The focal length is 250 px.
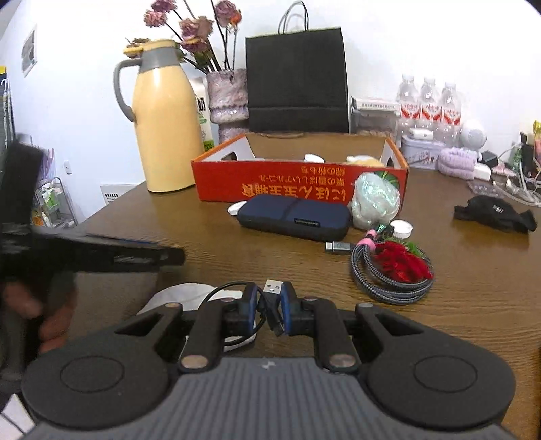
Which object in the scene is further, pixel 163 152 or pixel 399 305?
pixel 163 152

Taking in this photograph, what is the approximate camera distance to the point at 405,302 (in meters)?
0.192

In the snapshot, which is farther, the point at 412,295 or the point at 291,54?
the point at 291,54

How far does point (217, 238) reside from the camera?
0.315m

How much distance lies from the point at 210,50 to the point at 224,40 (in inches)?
1.97

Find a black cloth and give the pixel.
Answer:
(493,213)

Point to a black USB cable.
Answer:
(272, 298)

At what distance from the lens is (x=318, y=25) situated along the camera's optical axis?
511 mm

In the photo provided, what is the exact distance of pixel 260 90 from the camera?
57.0 centimetres

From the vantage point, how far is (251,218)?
12.40 inches

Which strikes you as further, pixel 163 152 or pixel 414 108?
pixel 414 108

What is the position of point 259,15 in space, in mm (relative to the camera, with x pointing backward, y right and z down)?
(-530, -33, -605)

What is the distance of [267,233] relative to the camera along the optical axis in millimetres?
317

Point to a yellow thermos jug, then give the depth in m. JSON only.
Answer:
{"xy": [166, 118], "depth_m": 0.405}

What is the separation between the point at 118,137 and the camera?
0.939m

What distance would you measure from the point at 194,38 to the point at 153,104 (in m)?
0.233

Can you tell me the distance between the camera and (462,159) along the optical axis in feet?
1.399

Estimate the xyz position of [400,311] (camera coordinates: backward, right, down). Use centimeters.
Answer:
(-19.1, 11.3, 7.3)

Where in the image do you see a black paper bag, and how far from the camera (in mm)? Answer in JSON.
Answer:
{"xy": [298, 81], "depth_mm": 527}

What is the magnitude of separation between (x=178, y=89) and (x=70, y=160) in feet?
4.223

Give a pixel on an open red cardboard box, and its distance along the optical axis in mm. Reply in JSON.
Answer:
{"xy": [298, 184], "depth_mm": 348}

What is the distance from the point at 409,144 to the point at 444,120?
153 mm

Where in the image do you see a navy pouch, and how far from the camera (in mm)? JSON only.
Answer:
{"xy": [294, 216], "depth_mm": 294}
